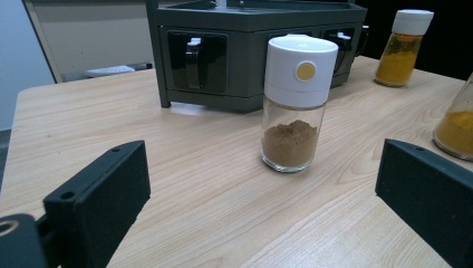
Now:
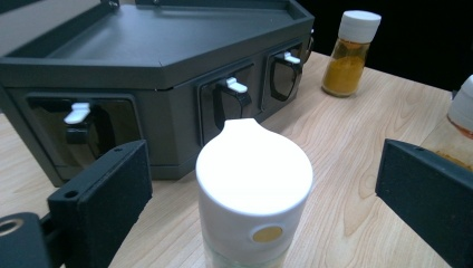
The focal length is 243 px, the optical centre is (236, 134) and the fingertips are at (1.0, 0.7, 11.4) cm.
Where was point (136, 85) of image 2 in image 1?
[230, 27]
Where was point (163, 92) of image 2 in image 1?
[246, 33]
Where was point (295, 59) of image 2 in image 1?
[346, 37]
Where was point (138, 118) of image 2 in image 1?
[228, 53]
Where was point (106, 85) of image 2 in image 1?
[212, 26]
